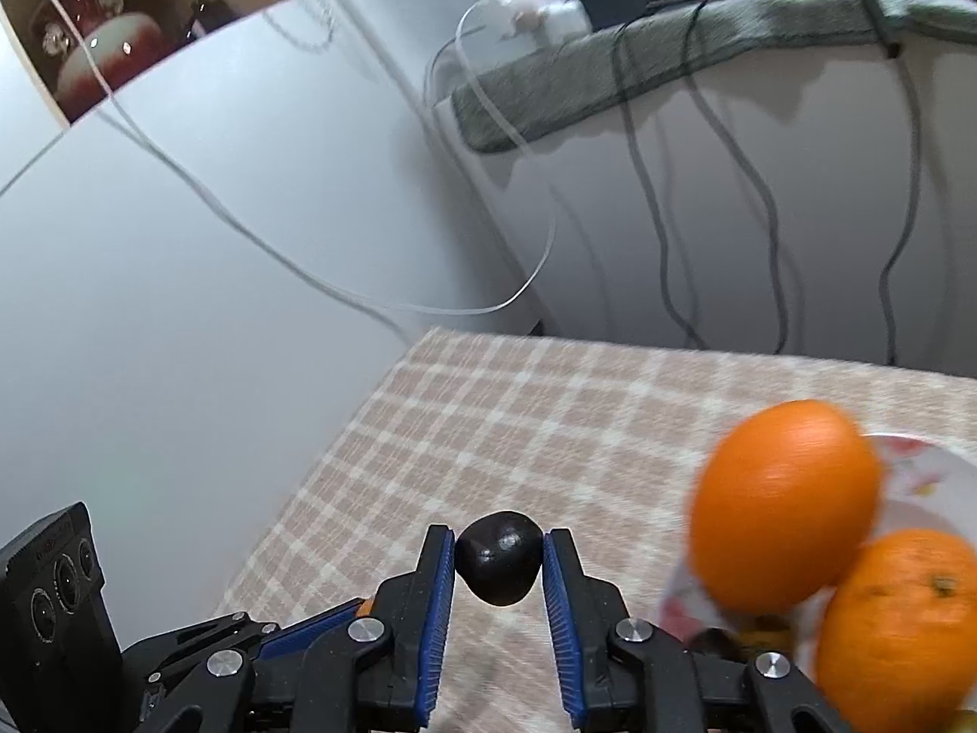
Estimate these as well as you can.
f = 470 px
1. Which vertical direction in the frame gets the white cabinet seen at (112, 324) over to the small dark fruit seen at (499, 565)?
down
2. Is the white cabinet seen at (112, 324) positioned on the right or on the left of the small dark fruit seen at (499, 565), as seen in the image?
left
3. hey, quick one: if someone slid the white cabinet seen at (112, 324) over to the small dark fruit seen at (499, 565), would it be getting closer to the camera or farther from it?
closer
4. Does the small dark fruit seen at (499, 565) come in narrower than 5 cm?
yep
